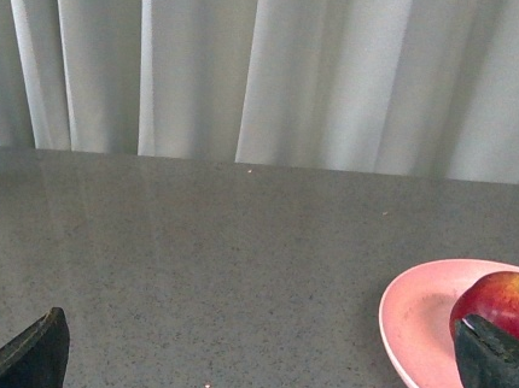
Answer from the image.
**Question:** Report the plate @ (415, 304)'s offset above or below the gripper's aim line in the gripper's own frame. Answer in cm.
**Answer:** 22.3 centimeters down

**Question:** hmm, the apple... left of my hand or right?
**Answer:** right

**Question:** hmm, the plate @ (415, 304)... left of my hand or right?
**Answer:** right

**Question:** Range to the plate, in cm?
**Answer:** 45.7 centimeters

